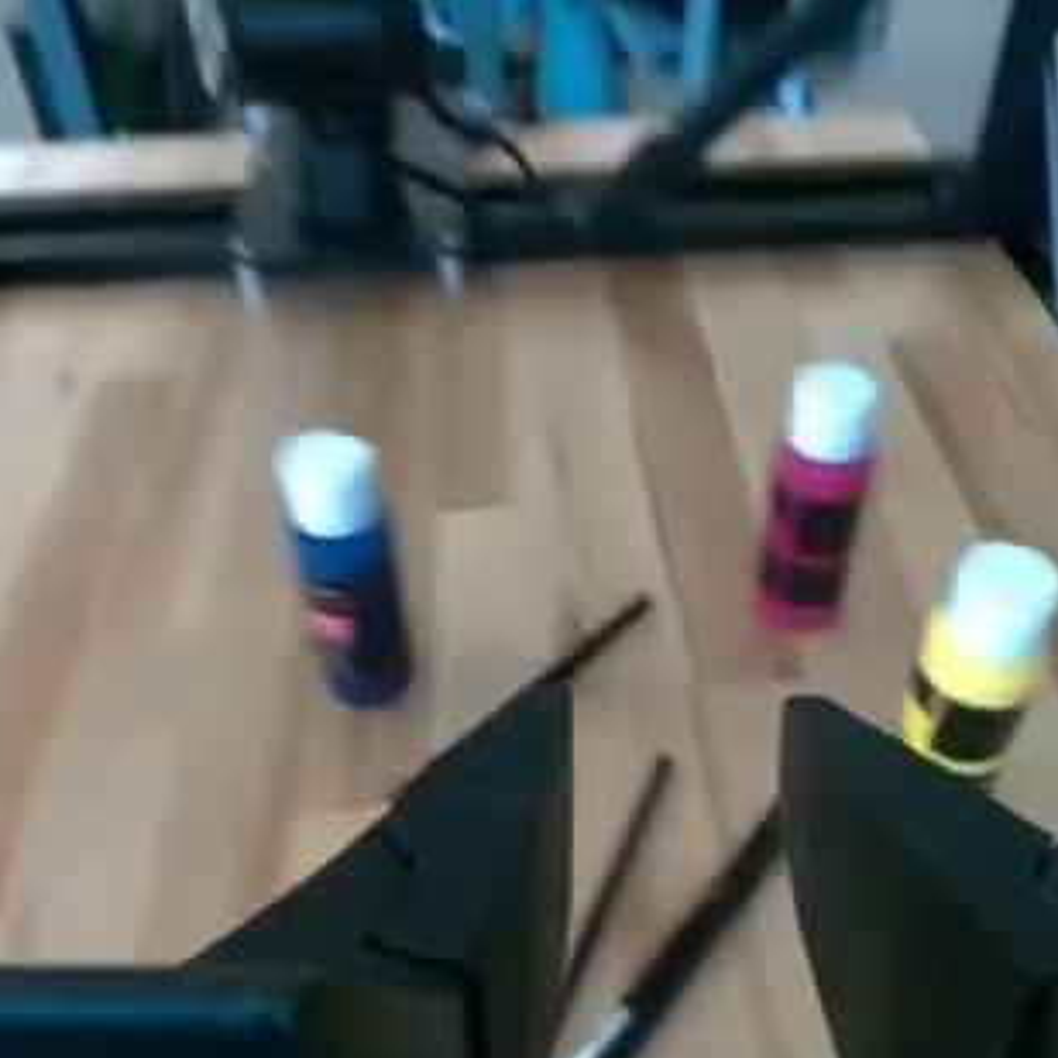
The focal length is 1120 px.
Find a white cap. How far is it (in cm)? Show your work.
Pixel: (836, 389)
Edge pixels: (825, 462), (839, 364)
Apparent size = √((839 − 825)² + (462 − 364)²) = 99 px
Actual size ≈ 3.2 cm
Distance from the camera = focal length × actual size ÷ apparent size = 1120 × 3.2 ÷ 99 = 36.2 cm
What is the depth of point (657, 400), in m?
0.52
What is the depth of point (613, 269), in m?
0.60
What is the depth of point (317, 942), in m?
0.06
